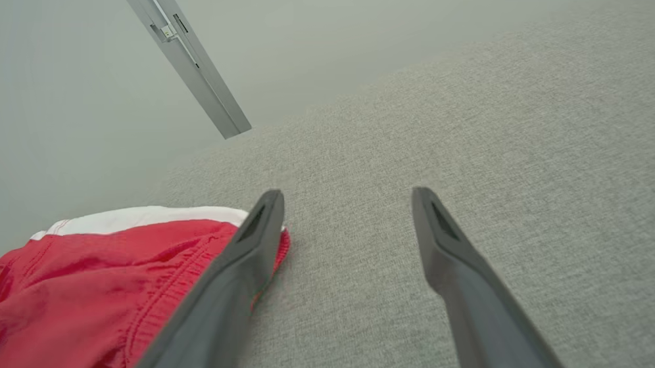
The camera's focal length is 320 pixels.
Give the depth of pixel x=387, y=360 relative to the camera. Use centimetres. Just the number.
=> 14.8
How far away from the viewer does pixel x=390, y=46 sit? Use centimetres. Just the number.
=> 64.3
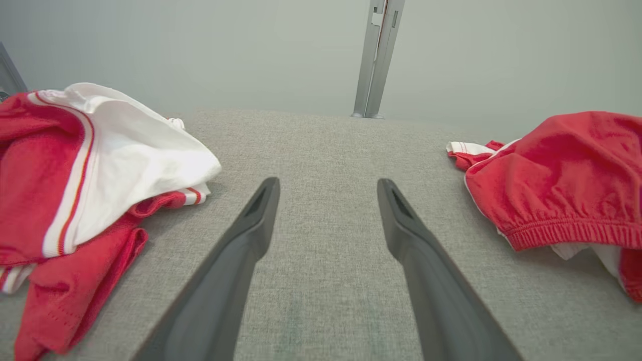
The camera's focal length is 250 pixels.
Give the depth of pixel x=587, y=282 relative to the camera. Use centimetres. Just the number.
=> 17.8
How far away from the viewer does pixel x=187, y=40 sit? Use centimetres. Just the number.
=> 58.8
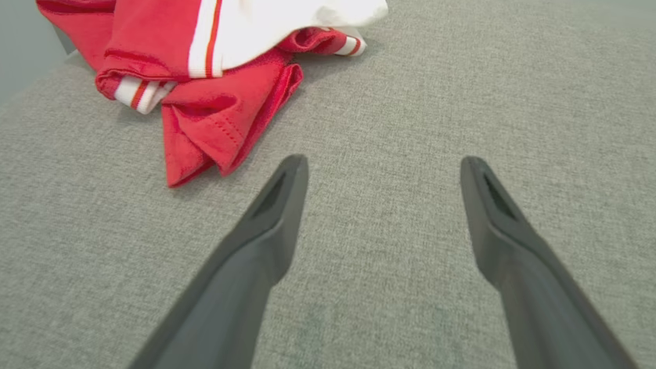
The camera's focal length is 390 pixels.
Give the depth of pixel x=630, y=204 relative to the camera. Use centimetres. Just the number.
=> 17.0
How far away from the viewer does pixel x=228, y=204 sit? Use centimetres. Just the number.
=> 18.1
